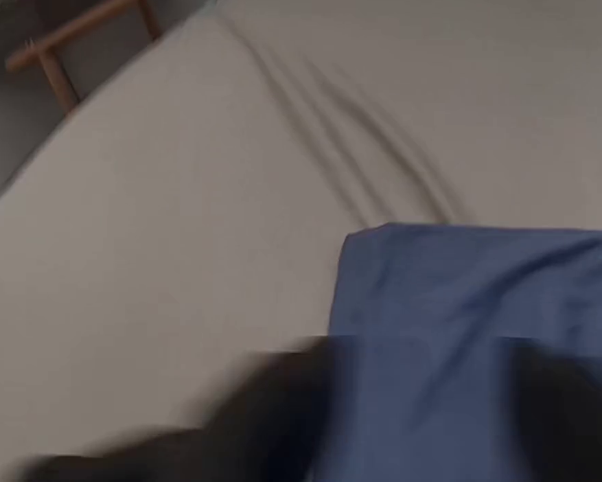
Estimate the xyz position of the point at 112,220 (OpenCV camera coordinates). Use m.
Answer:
(-0.193, -0.013, 0.378)

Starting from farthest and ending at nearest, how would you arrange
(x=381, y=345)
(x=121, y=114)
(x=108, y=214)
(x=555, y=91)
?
(x=121, y=114), (x=108, y=214), (x=555, y=91), (x=381, y=345)

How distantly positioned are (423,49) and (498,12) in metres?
0.18

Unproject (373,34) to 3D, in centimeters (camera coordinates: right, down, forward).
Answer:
(9.0, -28.9, 49.0)

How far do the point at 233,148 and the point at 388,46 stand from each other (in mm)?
247

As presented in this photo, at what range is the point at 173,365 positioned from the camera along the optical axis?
0.832 feet

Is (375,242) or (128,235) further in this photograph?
(128,235)

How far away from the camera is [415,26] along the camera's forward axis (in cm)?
47.8

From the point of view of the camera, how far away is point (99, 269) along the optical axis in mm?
338

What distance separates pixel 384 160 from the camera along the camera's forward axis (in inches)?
12.40

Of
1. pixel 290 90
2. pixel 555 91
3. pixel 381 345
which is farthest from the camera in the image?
pixel 290 90

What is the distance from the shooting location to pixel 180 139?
1.437 ft

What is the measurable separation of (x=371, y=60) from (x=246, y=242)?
0.940ft

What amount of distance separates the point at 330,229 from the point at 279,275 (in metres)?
0.05

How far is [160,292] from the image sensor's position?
11.73 inches

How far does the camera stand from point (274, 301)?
0.858ft

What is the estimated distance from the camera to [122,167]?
0.44 meters

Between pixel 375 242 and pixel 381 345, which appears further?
pixel 375 242

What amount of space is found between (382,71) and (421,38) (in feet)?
0.33

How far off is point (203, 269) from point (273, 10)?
606mm

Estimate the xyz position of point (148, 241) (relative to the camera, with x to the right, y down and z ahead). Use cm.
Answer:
(-13.7, 0.4, 34.1)

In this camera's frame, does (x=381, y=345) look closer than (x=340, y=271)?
Yes

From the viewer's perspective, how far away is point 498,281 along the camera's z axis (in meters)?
0.21
